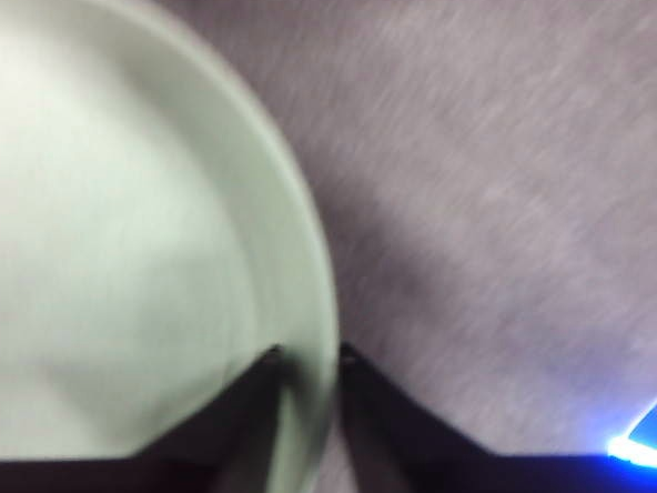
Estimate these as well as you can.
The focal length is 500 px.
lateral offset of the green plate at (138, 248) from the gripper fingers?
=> Left by 51 millimetres
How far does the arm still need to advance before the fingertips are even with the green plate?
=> 27 millimetres
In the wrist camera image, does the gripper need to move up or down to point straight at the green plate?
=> Up
